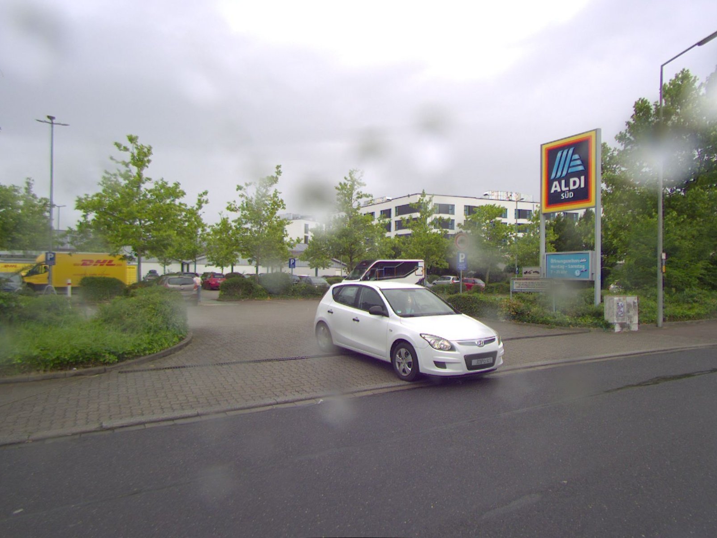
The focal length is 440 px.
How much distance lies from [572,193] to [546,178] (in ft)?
3.74

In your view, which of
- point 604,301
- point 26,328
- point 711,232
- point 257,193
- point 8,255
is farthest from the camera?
point 8,255

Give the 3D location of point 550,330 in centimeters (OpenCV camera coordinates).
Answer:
(533, 164, 1224)

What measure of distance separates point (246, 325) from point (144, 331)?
11.2 ft

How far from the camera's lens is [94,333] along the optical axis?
7.45 meters

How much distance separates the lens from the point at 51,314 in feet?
27.1

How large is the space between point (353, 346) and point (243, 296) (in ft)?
68.8

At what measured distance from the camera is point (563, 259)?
15.5 m

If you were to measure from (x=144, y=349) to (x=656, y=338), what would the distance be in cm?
1222

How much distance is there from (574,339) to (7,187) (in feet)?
79.8

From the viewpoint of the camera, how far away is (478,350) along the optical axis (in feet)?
22.2

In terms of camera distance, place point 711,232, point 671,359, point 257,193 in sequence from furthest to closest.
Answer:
1. point 257,193
2. point 711,232
3. point 671,359

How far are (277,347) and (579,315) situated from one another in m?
9.52

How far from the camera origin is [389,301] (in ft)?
29.3

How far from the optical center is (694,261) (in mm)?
20053

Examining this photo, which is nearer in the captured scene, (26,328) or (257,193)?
(26,328)

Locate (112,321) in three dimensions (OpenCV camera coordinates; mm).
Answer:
(-4650, 949, 8356)

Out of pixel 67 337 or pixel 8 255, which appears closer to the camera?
pixel 67 337

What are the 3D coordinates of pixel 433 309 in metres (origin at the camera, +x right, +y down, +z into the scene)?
(1.23, 0.64, 7.26)

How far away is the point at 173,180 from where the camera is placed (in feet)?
84.2

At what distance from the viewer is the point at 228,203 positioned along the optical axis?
29099 millimetres

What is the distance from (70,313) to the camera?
891 cm

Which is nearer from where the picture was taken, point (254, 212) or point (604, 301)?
point (604, 301)
